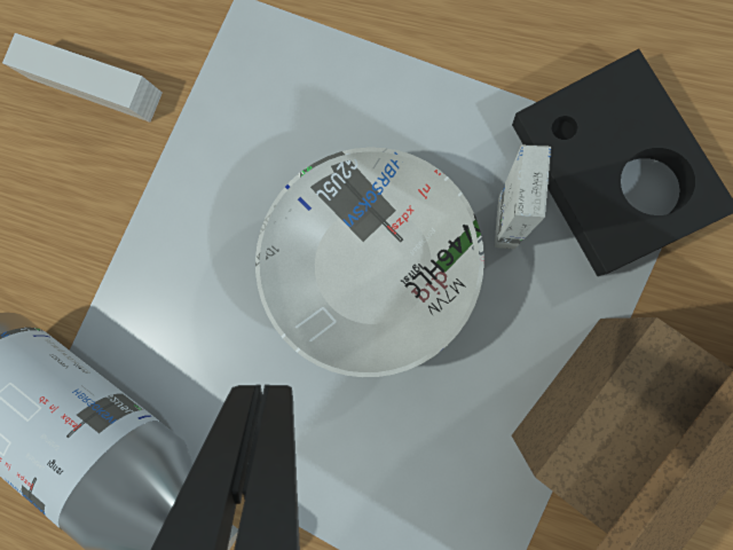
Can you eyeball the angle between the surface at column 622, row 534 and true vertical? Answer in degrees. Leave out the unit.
54
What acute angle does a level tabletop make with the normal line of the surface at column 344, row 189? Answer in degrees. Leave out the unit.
50
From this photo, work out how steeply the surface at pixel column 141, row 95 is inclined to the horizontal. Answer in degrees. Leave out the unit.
89
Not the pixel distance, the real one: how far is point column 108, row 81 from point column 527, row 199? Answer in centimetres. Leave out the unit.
25.0
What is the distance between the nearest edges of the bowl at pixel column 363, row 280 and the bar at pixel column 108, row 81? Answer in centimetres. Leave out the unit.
10.9
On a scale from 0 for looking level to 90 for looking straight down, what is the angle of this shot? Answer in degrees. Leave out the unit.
80
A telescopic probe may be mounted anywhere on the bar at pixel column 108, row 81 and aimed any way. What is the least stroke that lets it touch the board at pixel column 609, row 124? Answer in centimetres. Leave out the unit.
21.1
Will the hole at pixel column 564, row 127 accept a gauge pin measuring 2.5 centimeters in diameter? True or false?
false
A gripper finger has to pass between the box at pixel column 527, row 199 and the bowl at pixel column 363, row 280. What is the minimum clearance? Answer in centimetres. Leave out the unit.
0.8
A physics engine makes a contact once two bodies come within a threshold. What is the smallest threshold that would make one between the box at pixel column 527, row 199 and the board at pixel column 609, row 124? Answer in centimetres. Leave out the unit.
1.6
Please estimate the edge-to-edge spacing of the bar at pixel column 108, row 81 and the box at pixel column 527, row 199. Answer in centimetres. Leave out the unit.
21.3
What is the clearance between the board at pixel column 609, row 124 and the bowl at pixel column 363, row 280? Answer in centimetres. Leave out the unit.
4.6
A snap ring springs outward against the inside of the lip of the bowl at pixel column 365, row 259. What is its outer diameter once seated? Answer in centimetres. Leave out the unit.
11.1
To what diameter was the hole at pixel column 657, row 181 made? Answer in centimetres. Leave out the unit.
3.4
